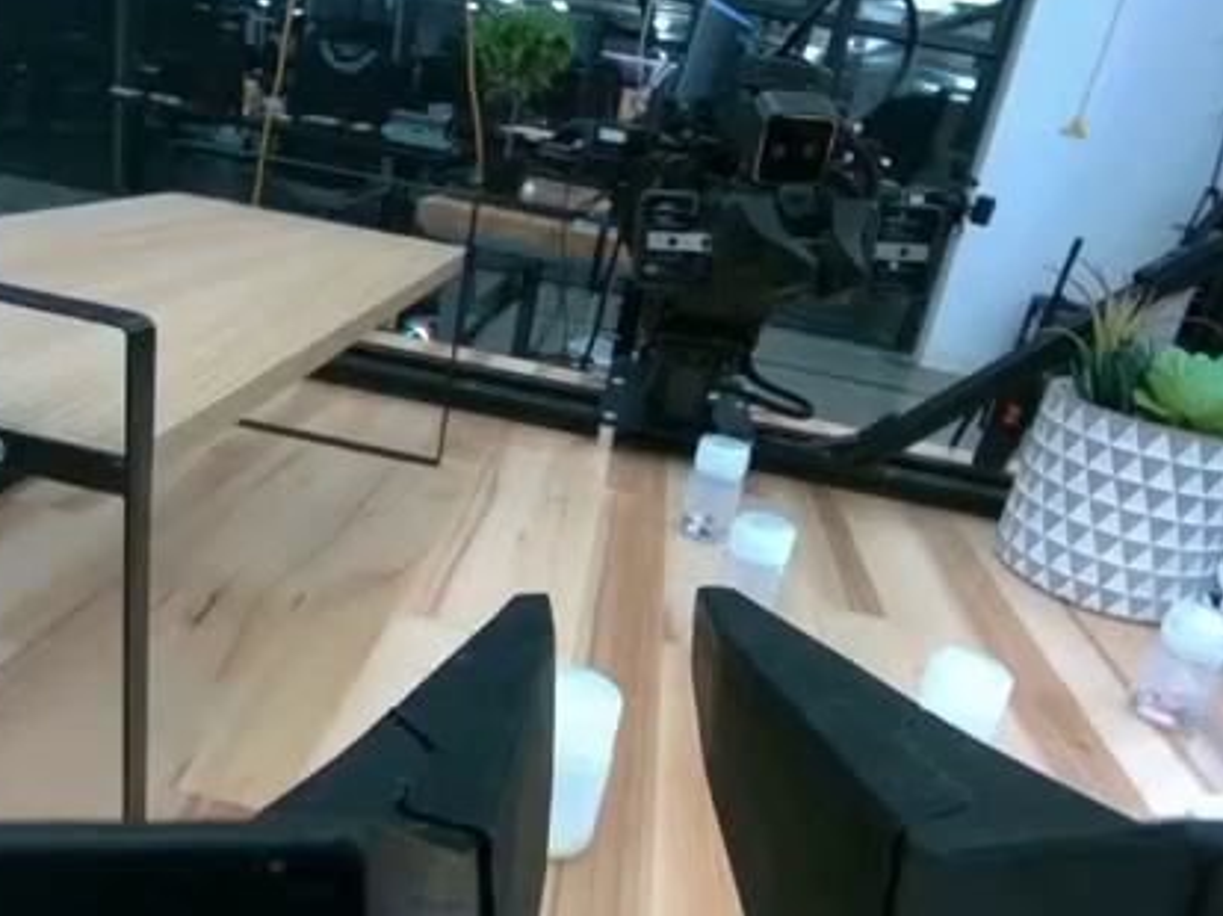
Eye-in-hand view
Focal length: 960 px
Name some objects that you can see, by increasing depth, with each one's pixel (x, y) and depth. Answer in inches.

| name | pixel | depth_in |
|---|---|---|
| white plastic cup | [961, 687] | 14.9 |
| clear bottle with white cap | [757, 556] | 19.2 |
| green succulent plant | [1112, 361] | 24.3 |

